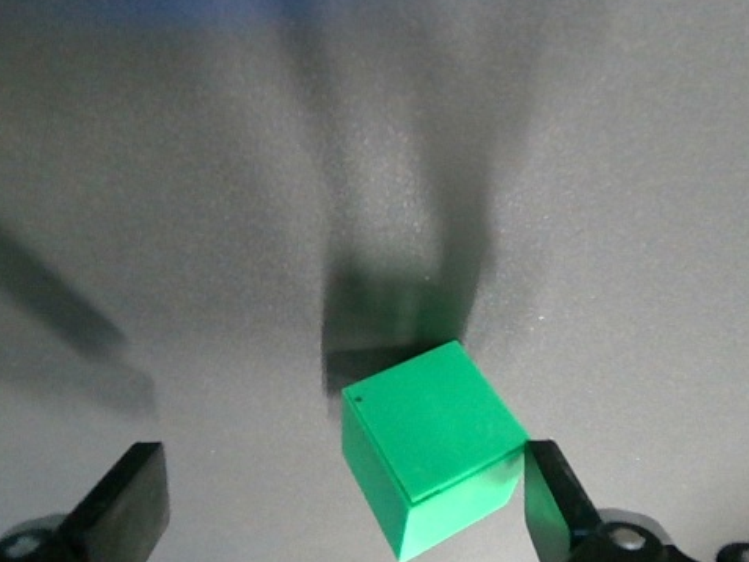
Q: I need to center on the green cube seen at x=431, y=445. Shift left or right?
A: right
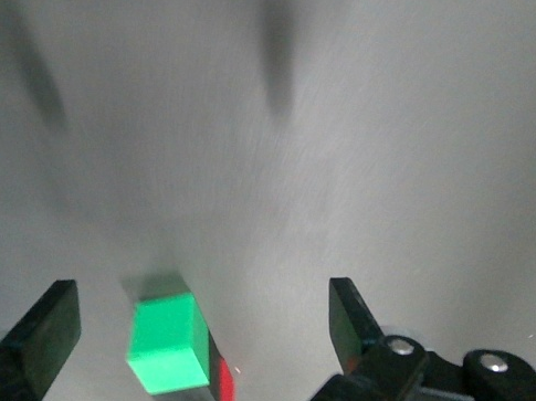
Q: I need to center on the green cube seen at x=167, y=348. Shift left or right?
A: left
